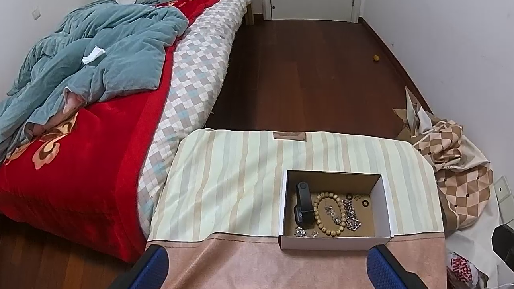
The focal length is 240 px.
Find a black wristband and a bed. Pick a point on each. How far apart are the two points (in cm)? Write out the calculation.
Black wristband: pixel (303, 206), depth ≈ 40.3 cm
Bed: pixel (77, 128), depth ≈ 55.5 cm
Difference across the image ≈ 64.8 cm
Depth difference = 55.5 − 40.3 = 15.2 cm
Total distance = √(difference across the image² + depth difference²) = √(64.8² + 15.2²) = 66.6 cm
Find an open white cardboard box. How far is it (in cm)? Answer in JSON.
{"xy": [324, 244], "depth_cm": 37.3}
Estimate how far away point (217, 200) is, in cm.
46.4
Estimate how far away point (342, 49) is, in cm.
164.2
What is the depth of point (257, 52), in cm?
165.2
